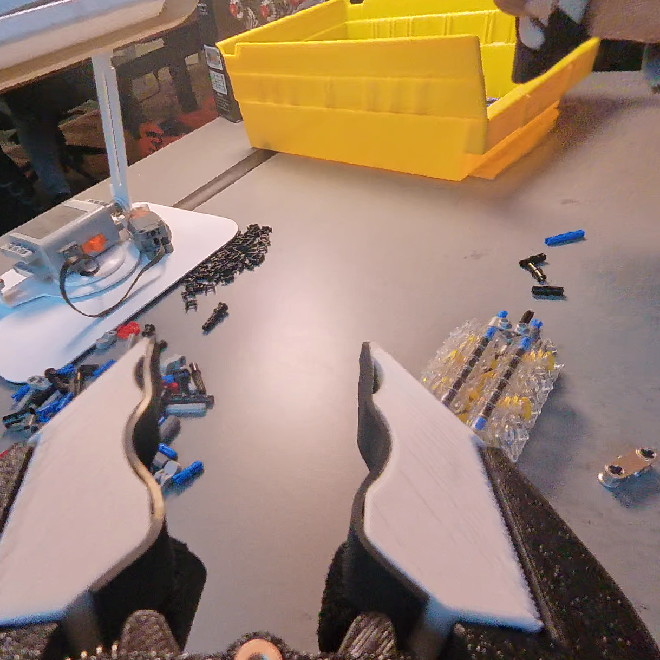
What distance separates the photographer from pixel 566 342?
256mm

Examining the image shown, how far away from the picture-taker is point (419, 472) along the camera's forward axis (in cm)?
8.6

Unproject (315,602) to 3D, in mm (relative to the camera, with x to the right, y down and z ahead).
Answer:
(-6, 104, 153)

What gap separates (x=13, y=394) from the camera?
0.787 ft

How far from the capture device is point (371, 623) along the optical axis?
0.06m

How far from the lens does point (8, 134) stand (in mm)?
2275

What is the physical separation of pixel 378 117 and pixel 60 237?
285 mm

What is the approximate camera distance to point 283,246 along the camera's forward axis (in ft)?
1.19

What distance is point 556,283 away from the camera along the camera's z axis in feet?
0.97

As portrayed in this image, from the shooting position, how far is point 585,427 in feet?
0.70

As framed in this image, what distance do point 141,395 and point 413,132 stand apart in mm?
372

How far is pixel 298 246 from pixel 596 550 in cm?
27.2

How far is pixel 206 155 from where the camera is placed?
0.55 m

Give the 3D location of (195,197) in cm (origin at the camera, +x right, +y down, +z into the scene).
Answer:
(-14.2, -13.1, 45.3)

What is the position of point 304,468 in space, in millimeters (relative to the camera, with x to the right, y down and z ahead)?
(-13, 67, 199)
